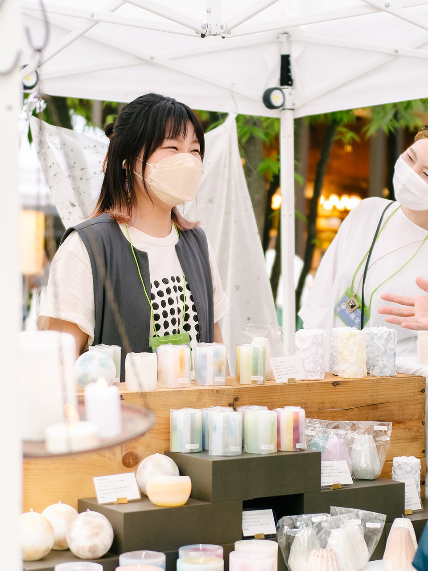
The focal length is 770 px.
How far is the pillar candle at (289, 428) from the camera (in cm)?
192.0
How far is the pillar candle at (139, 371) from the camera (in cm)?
198.8
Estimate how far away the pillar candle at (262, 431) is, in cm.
187.0
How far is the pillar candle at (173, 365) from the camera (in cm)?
205.1
